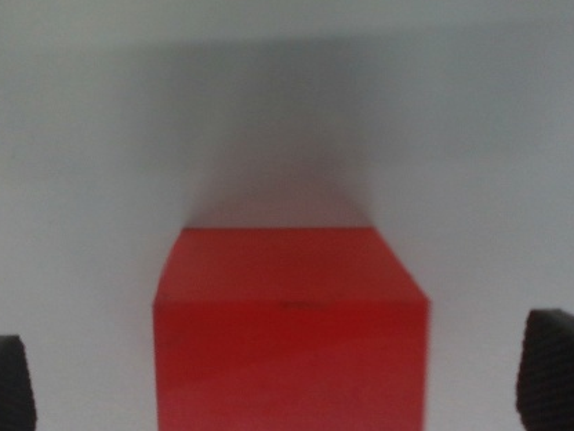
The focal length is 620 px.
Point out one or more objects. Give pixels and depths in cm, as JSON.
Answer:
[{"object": "red cube", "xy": [287, 341], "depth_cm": 10.8}]

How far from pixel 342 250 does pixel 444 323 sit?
42 mm

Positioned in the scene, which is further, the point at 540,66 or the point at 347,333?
the point at 540,66

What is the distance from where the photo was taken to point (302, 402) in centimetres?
11.1

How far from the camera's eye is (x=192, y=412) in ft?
0.364

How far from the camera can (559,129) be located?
0.491 feet

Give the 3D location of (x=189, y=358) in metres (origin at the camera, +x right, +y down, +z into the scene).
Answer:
(-0.017, 0.025, 0.109)

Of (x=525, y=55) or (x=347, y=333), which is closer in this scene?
(x=347, y=333)

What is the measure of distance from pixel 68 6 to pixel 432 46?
0.083m

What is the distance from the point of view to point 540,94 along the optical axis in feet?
0.485

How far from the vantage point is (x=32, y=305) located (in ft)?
0.514

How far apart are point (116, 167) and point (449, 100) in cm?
8.0

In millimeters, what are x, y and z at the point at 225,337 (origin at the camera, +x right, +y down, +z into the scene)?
(-11, 21, 108)

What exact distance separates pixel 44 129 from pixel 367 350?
0.300 feet

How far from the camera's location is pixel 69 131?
146mm

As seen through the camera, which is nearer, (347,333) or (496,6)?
(347,333)

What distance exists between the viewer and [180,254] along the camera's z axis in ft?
0.439

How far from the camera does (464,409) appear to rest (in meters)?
0.167
